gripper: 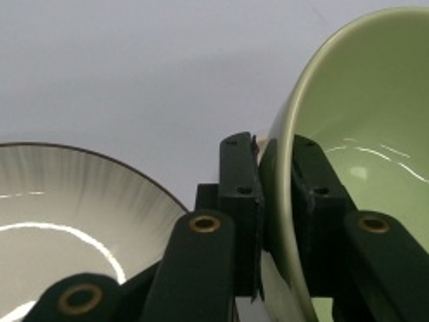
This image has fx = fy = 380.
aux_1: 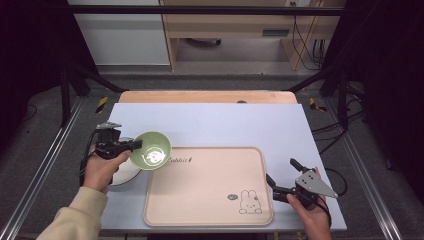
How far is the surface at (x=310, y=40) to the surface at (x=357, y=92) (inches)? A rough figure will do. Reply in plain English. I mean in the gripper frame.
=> A straight line from the surface at (x=310, y=40) to the surface at (x=357, y=92) would be 8 inches long.
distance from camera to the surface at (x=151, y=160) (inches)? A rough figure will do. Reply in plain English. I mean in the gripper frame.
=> The distance from the camera to the surface at (x=151, y=160) is 9 inches.
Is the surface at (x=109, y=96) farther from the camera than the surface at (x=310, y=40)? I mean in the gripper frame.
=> No
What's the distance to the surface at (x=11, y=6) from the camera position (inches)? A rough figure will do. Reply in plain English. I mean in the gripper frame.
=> The depth of the surface at (x=11, y=6) is 10 inches.
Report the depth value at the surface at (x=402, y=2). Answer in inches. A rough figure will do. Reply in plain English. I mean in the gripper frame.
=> The camera is separated from the surface at (x=402, y=2) by 14 inches.
